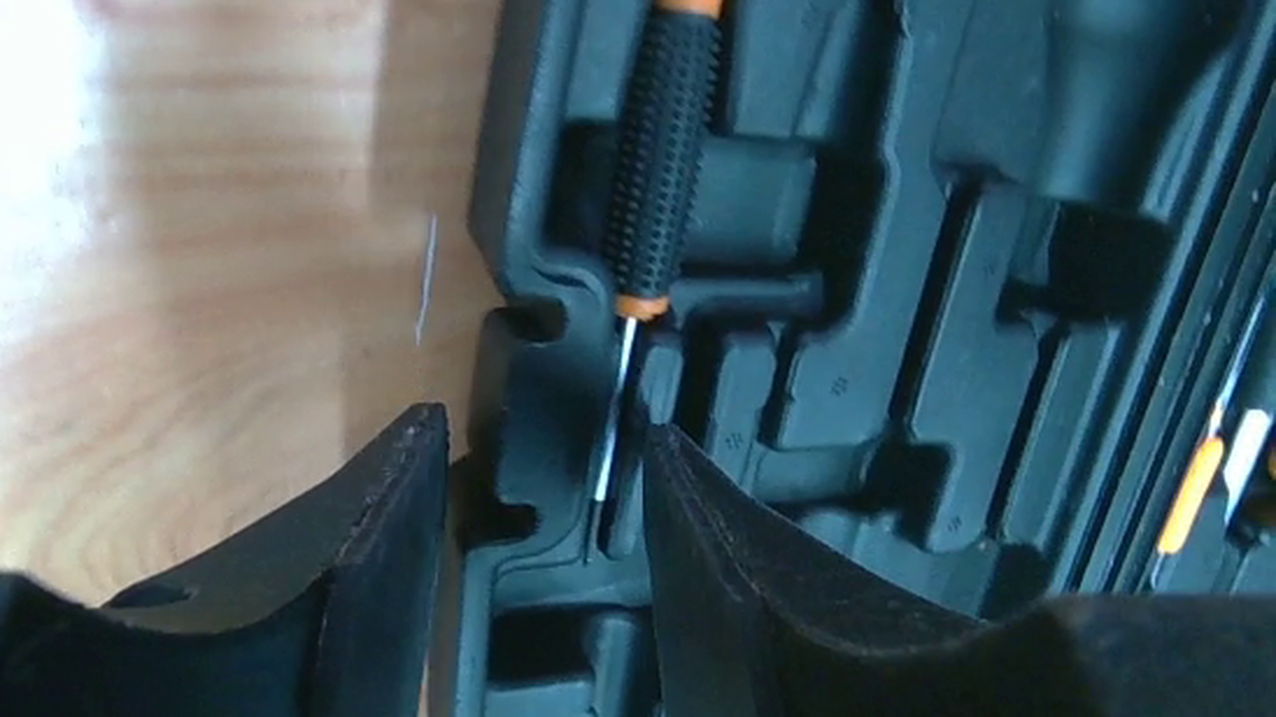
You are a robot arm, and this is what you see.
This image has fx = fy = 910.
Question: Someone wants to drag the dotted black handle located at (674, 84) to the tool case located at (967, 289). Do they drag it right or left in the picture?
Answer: Right.

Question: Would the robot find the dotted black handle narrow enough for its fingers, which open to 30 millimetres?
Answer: Yep.

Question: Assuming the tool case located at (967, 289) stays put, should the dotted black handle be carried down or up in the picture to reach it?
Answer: Down.

